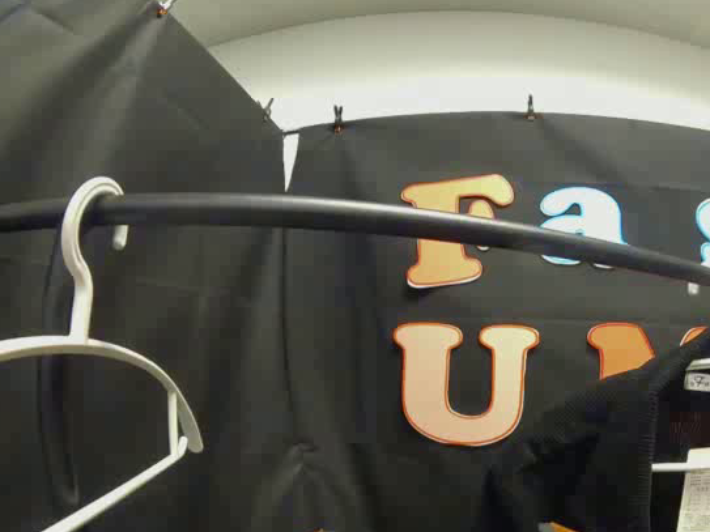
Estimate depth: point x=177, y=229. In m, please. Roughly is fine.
about 0.77 m

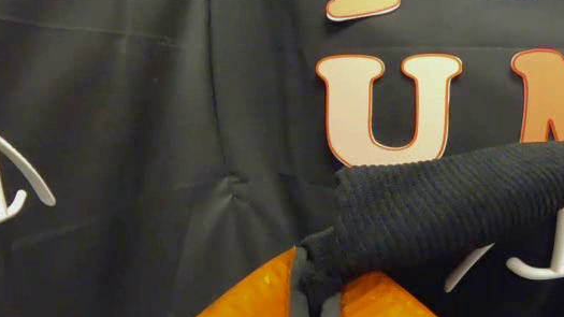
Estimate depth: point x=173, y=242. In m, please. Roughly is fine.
about 0.76 m

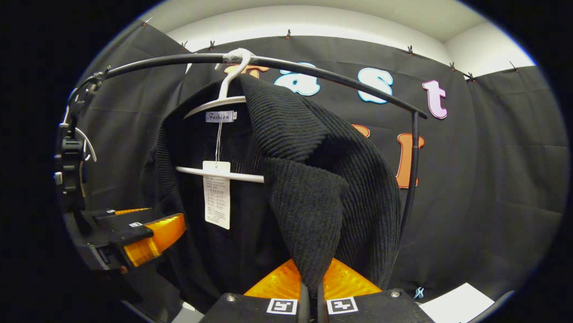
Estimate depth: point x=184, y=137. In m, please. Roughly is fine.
about 0.24 m

